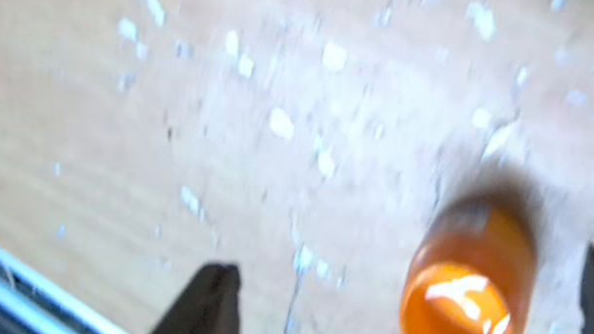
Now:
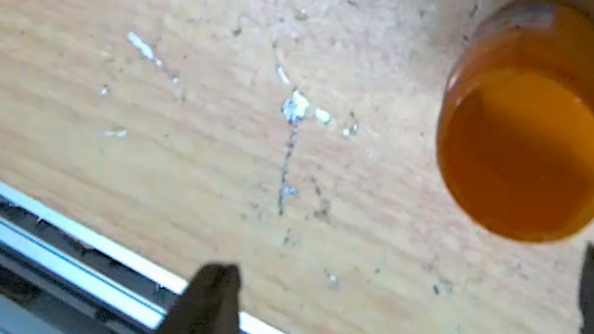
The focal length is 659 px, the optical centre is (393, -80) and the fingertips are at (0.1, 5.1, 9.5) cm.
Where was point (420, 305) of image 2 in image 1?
out of view
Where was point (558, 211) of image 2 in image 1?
out of view
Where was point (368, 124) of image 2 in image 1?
[355, 278]
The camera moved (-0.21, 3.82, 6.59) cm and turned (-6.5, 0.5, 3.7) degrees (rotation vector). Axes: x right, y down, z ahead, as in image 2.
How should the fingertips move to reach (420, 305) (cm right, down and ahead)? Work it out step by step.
In image 1: out of view, so can't triangulate
Depth ≈ 15.8 cm
Right of the camera ≈ 0.6 cm
Down from the camera ≈ 8.6 cm
Offset = (right, down, depth) - fingertips = (0.6, 8.6, 15.8) - (0.1, 5.1, 9.5) = (0.5, 3.5, 6.3) cm
Between the fingers? no
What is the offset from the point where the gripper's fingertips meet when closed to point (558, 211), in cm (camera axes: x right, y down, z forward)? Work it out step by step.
In image 1: out of view, so can't triangulate
Depth ≈ 11.1 cm
Right of the camera ≈ 2.8 cm
Down from the camera ≈ 4.6 cm
Offset = (right, down, depth) - fingertips = (2.8, 4.6, 11.1) - (0.1, 5.1, 9.5) = (2.7, -0.5, 1.6) cm
Between the fingers? no
